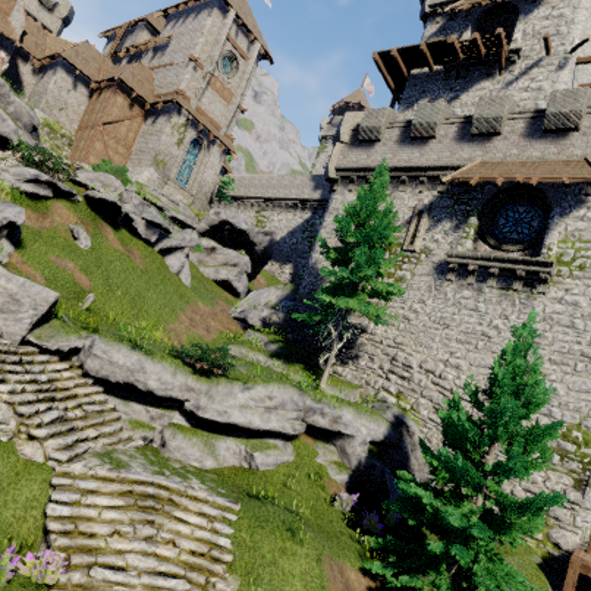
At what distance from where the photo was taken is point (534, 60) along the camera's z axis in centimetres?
2984

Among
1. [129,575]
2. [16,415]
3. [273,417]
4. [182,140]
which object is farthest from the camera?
[182,140]

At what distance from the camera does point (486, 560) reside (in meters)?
11.0

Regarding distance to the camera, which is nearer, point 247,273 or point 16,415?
point 16,415

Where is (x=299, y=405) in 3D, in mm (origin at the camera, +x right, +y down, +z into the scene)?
(66, 3562, 15209)

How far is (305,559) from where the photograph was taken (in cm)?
1022

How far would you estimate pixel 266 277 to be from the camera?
139 ft

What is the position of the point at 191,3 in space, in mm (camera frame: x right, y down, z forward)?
(-8137, -22329, 35733)

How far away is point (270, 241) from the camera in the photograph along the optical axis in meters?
35.2

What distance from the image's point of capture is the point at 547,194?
2124 cm

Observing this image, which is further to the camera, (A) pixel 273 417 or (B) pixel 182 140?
(B) pixel 182 140

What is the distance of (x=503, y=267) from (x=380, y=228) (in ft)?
17.5

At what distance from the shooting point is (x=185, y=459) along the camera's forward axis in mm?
13182

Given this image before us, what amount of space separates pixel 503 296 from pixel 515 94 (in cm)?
1563

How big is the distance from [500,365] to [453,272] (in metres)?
9.78

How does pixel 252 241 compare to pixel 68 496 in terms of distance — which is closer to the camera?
pixel 68 496

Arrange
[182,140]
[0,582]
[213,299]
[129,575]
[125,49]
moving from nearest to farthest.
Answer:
1. [0,582]
2. [129,575]
3. [213,299]
4. [182,140]
5. [125,49]

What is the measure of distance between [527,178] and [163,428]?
61.3 feet

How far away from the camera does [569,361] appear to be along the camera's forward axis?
18788mm

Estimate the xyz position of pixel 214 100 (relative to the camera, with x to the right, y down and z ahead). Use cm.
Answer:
(-638, -1501, 3598)

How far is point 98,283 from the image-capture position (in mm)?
18048

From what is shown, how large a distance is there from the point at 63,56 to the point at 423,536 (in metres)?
35.3

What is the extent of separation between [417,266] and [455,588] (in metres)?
14.9
